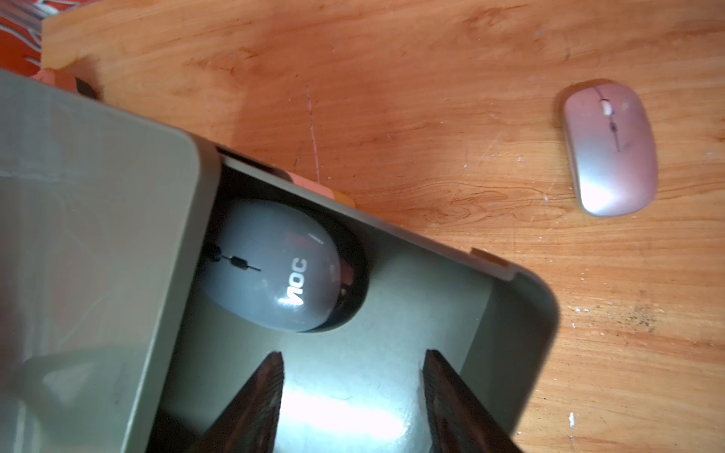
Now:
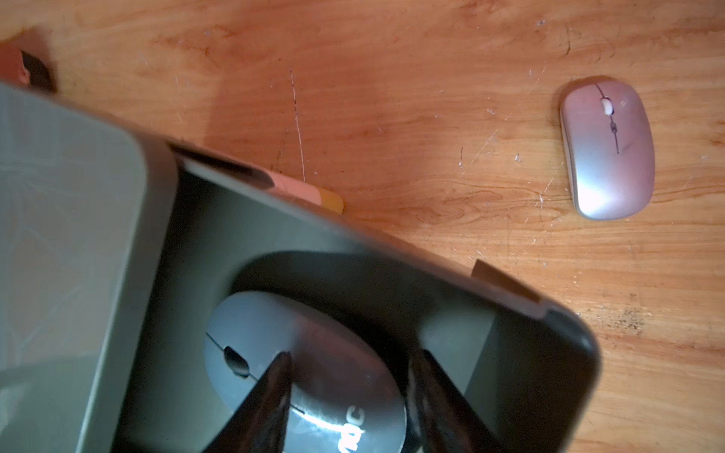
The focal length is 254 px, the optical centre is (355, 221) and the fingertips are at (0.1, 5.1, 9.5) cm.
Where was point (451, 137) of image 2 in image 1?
[456, 141]
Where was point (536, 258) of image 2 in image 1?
[542, 255]
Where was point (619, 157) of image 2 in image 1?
[620, 155]
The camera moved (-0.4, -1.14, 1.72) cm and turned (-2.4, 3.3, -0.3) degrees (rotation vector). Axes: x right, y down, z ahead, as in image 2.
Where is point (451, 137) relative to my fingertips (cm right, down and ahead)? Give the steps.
In image 1: (456, 141)
Lens distortion: small
Without the rotation = (456, 141) rotated by (2.4, -3.3, 0.3) degrees = (441, 131)
Shift in x = 441 − 451 = -10 px
Pixels from centre = 441 − 355 = 86 px
Depth = (focal length × move right − pixels from centre × move ahead) ÷ shift = (254 × (-0.4) − 86 × 1.72) ÷ (-10) = (-101.6 − 147.92) ÷ (-10) = -249.52 ÷ (-10) = 25.0 cm
Right of the camera ≈ 9.4 cm
Down from the camera ≈ -7.8 cm
Offset = (right, down, depth) − fingertips = (9.4, -7.8, 25.0) − (0.1, 5.1, 9.5) = (9.3, -12.9, 15.5) cm
Between the fingers? no
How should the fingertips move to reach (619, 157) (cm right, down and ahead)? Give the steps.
In image 1: (620, 155)
Lens distortion: small
Without the rotation = (620, 155) rotated by (2.4, -3.3, 0.3) degrees = (594, 149)
Shift in x = 594 − 619 = -25 px
Pixels from centre = 594 − 355 = 239 px
Depth = (focal length × move right − pixels from centre × move ahead) ÷ shift = (254 × (-0.4) − 239 × 1.72) ÷ (-25) = (-101.6 − 411.08) ÷ (-25) = -512.68 ÷ (-25) = 20.5 cm
Right of the camera ≈ 21.5 cm
Down from the camera ≈ -4.8 cm
Offset = (right, down, depth) − fingertips = (21.5, -4.8, 20.5) − (0.1, 5.1, 9.5) = (21.4, -9.9, 11.0) cm
Between the fingers? no
